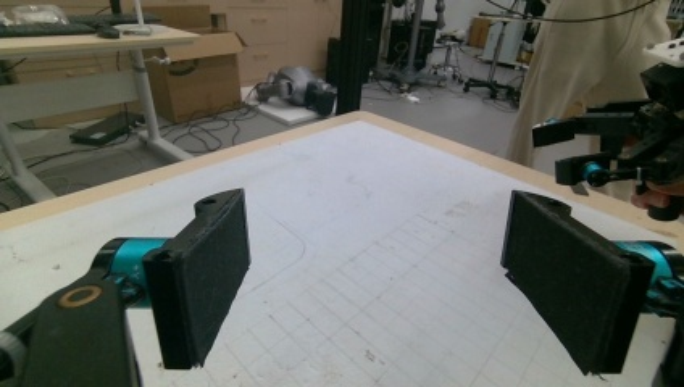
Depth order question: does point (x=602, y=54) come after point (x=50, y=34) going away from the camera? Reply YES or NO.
NO
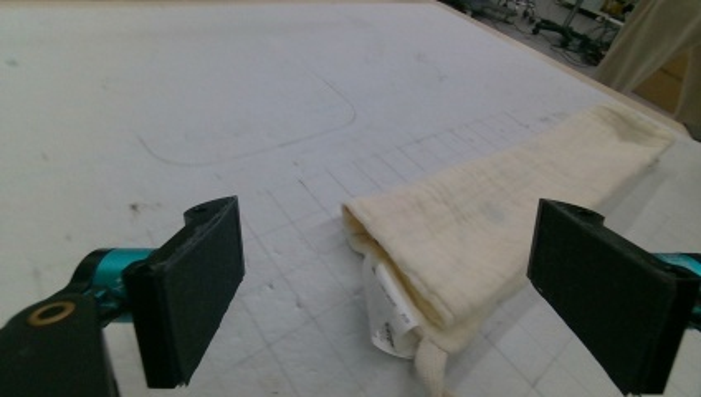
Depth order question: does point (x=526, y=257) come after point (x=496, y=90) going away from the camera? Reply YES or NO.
NO
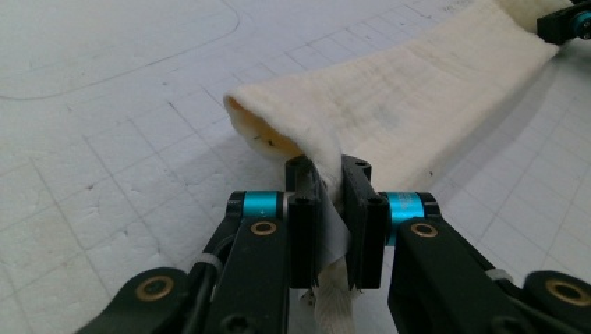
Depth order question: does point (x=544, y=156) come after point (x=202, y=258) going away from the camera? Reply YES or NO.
YES
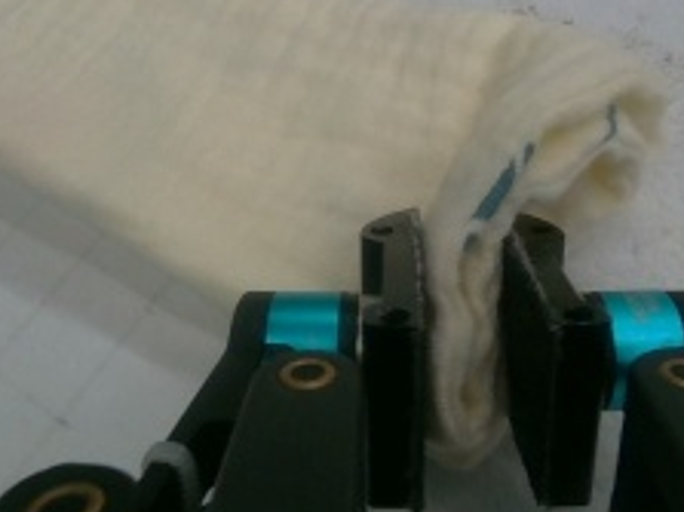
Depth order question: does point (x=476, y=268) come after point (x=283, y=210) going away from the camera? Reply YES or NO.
NO
